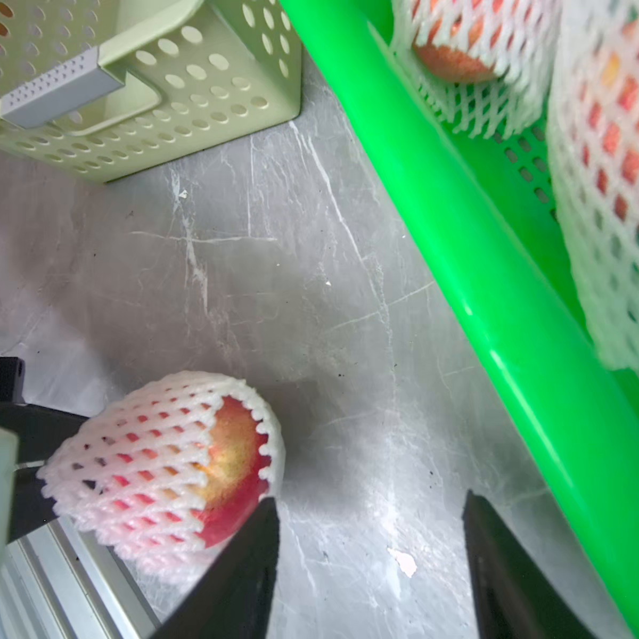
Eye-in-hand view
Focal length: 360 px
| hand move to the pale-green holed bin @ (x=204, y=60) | Left: 84 mm, up: 112 mm, forward: 143 mm. |
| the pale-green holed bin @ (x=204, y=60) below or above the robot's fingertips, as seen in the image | Above. |
